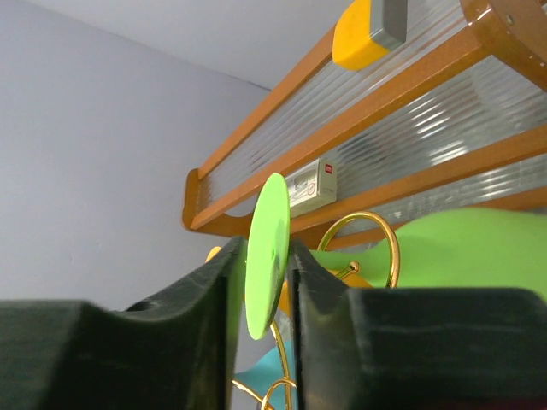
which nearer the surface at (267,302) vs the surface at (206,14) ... surface at (267,302)
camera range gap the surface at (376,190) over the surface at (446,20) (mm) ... 205
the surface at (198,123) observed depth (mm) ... 754
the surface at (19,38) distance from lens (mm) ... 602
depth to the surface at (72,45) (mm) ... 640
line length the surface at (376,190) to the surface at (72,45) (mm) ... 640
